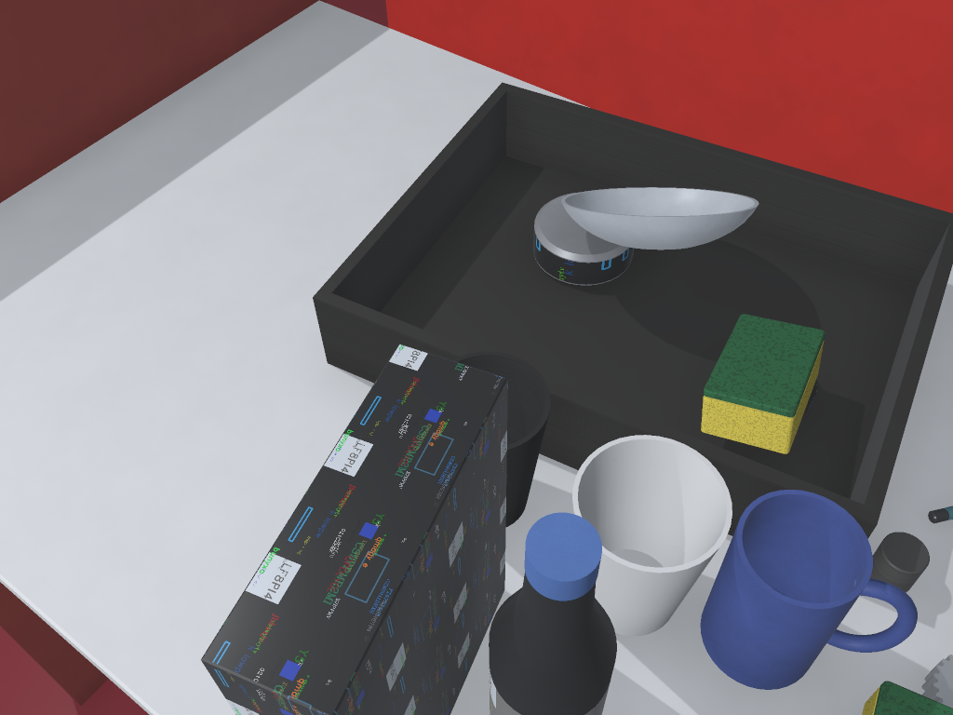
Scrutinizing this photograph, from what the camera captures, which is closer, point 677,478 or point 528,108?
point 677,478

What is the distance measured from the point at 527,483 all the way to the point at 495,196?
33.7 centimetres

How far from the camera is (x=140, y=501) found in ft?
2.11

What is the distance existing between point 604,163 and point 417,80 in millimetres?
253

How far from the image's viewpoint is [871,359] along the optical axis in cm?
70.9

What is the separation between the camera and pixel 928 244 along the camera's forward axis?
0.72m

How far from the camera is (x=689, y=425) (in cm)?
67.2

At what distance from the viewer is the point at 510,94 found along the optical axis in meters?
0.82

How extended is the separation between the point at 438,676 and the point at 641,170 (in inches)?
19.56

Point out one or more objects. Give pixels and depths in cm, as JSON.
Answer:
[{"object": "bowl", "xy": [659, 205], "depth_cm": 77.0}, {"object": "bottle", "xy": [554, 627], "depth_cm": 38.2}]

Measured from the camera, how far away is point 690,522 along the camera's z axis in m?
0.56

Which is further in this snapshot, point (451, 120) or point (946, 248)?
point (451, 120)

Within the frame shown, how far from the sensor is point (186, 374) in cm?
71.5

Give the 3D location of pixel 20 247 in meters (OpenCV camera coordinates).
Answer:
(-0.403, -0.097, 0.811)

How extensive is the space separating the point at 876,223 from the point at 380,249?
39.6 centimetres

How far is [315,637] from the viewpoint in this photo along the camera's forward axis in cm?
34.7

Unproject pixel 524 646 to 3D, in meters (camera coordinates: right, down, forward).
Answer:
(0.021, 0.126, 0.400)

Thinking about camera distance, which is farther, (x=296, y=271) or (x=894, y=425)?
(x=296, y=271)
